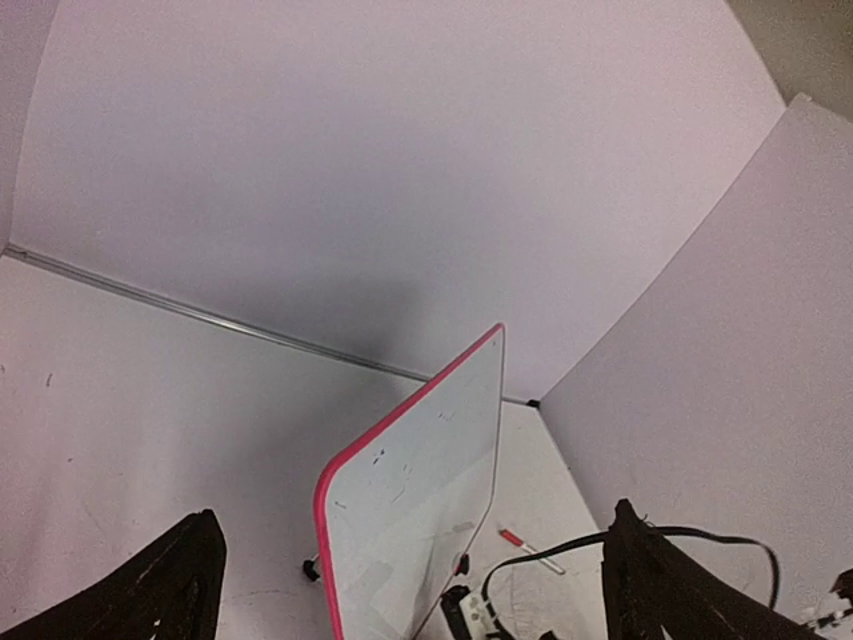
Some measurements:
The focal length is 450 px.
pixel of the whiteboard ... (x=413, y=492)
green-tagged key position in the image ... green-tagged key not visible
